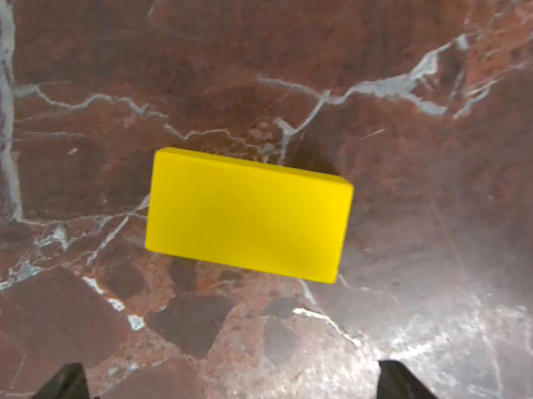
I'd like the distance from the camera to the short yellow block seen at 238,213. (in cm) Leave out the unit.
11.2
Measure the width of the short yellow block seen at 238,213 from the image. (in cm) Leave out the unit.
3.0
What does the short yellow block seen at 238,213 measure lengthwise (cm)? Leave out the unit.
6.0
